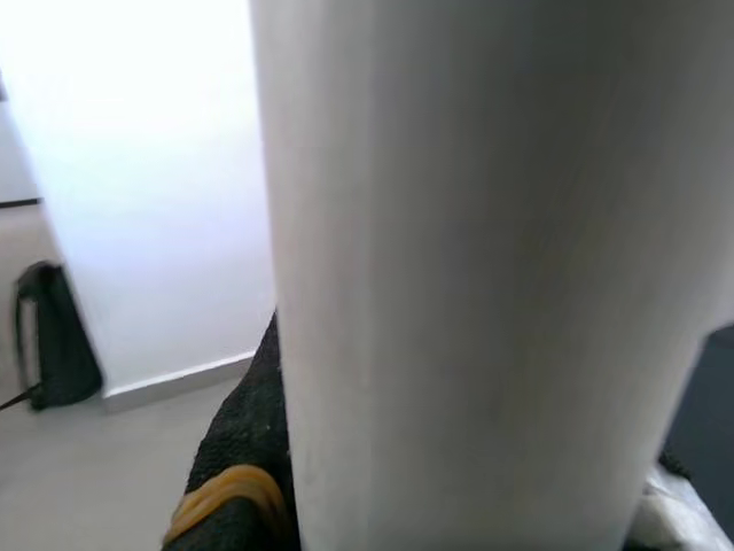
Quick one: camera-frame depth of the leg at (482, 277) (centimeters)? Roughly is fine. 5cm from the camera.
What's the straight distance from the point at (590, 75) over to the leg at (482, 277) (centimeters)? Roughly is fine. approx 2cm
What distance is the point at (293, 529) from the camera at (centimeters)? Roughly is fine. The point at (293, 529) sits about 7cm away.
